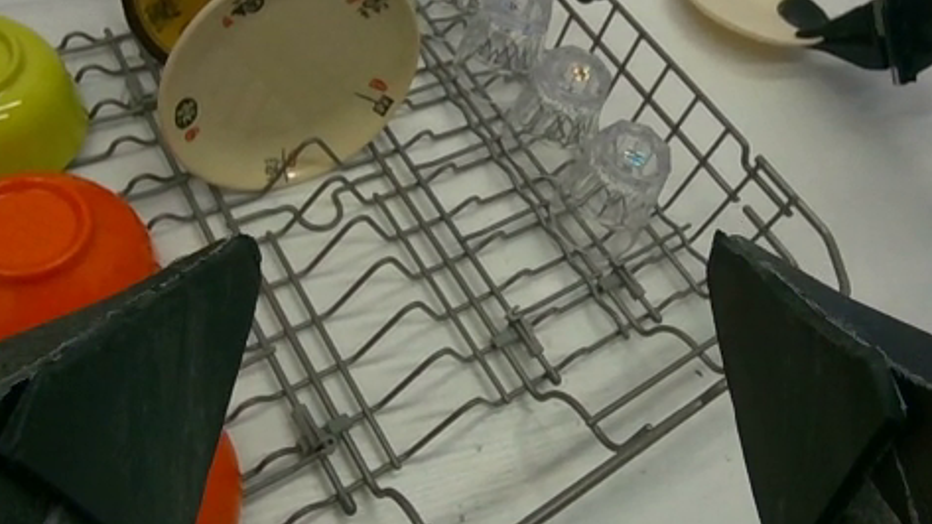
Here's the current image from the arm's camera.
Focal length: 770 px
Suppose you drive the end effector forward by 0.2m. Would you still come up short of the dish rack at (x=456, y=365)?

no

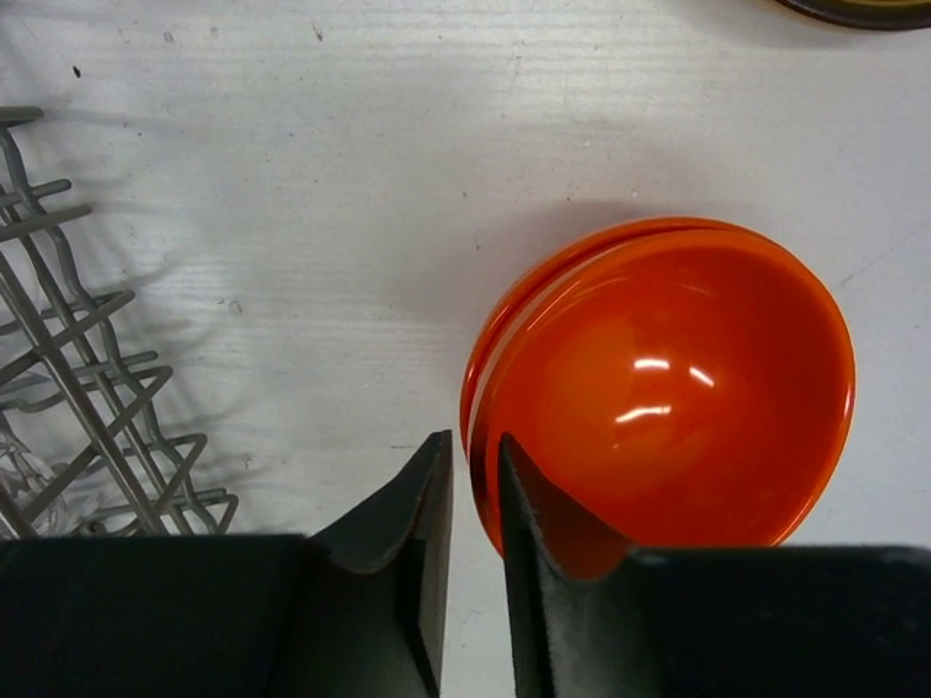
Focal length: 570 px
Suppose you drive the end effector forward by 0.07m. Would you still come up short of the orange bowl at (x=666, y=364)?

no

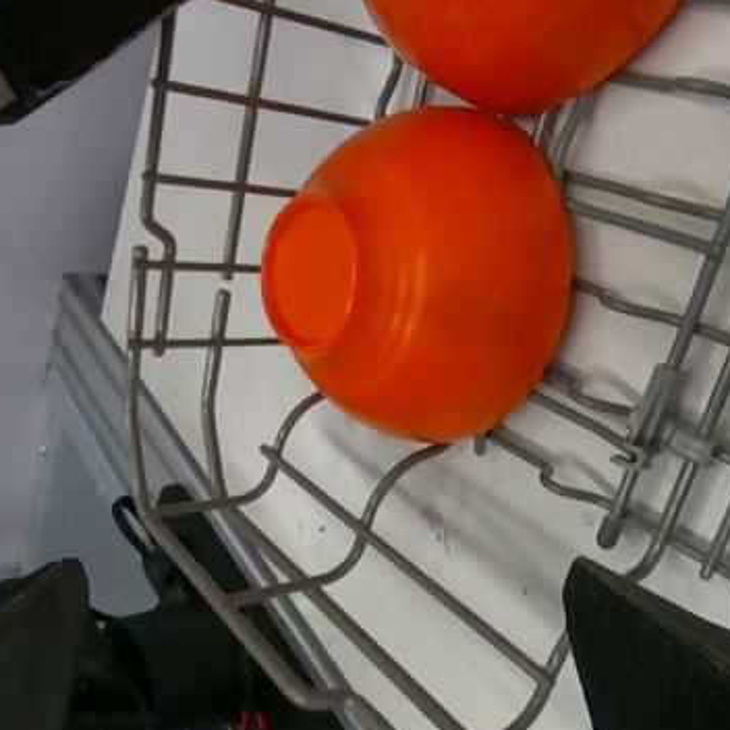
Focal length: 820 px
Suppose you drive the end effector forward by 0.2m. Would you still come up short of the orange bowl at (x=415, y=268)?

no

